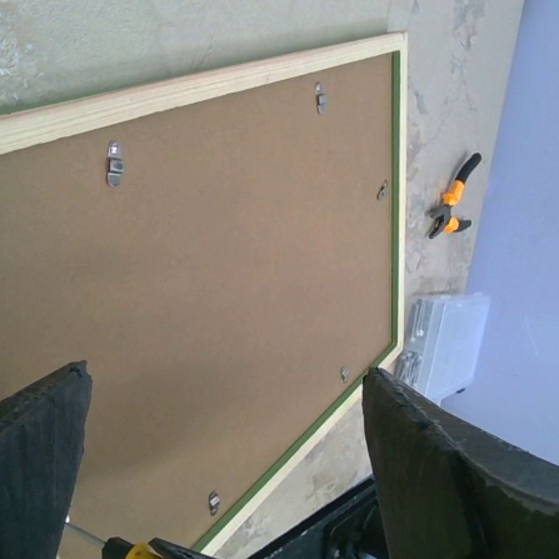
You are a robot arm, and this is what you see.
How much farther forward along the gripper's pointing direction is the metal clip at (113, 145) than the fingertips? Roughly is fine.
Around 6 inches forward.
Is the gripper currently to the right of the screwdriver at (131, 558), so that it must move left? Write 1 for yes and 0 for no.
1
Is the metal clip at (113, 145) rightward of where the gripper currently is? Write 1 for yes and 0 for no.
0
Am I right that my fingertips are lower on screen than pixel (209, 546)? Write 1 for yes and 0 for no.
0.
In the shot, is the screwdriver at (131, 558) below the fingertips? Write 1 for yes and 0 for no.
1.
